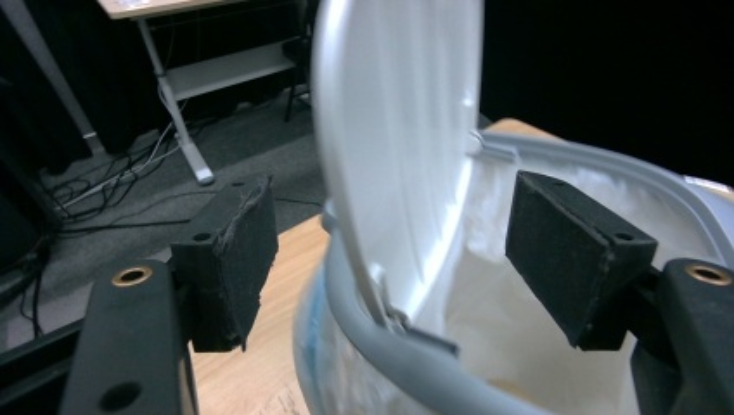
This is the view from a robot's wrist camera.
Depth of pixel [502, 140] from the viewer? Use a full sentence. Along the camera's viewing axis, pixel [502, 140] is 0.27 m out.
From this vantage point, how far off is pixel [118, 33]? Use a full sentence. Pixel [118, 33] sits 1.64 m from the camera.
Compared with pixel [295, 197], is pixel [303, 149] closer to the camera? No.
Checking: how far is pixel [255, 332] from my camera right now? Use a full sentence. The camera's distance to pixel [255, 332] comes out to 0.42 m.
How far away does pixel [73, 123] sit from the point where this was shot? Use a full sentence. The estimated depth of pixel [73, 123] from the camera is 1.77 m.
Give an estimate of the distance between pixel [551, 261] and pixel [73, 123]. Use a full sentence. The 3D distance between pixel [551, 261] and pixel [73, 123] comes to 2.25 m.
